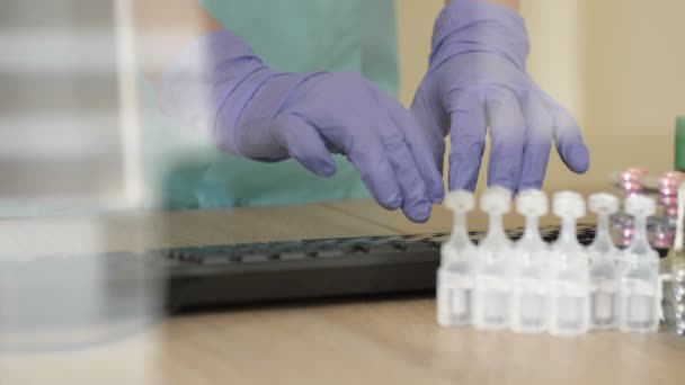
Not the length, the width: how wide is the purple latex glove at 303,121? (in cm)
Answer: Roughly 8.9 cm.
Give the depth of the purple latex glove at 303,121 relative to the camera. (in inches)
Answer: Roughly 42.7 in.
